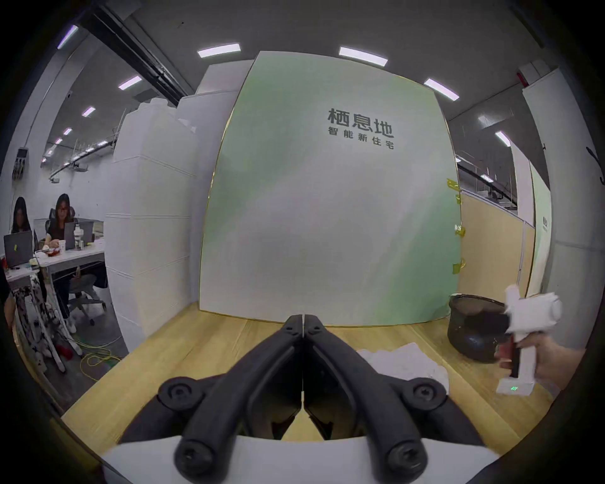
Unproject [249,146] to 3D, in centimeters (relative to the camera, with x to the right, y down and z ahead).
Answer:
(-20.6, -36.9, 60.9)

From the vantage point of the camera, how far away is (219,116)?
687 mm

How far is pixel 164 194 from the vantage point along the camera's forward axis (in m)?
0.423

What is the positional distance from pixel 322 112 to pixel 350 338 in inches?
35.36

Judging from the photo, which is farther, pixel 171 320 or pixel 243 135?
pixel 243 135

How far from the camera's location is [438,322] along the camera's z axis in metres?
0.628

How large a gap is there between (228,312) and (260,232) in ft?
1.053

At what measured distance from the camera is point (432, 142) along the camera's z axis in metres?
0.674

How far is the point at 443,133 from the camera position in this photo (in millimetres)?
684

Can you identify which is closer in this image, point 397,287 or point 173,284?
point 173,284

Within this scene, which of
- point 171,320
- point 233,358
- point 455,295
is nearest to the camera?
point 233,358

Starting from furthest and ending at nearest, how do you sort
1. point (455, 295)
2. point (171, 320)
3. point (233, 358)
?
point (455, 295) → point (171, 320) → point (233, 358)

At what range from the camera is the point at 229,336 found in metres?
0.479

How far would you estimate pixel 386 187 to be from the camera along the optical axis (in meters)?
0.645

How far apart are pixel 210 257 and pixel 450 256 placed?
3.376 feet

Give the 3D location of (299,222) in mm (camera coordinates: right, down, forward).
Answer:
(-10, -70, 618)

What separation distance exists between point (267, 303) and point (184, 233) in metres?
0.394

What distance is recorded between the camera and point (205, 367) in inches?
12.88

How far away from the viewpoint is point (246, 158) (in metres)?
0.607

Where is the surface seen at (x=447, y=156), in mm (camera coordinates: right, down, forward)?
(776, -462, 679)

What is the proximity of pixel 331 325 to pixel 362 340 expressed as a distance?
133mm

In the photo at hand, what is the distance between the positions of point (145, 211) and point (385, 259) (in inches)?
31.66

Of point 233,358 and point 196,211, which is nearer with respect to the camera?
point 233,358
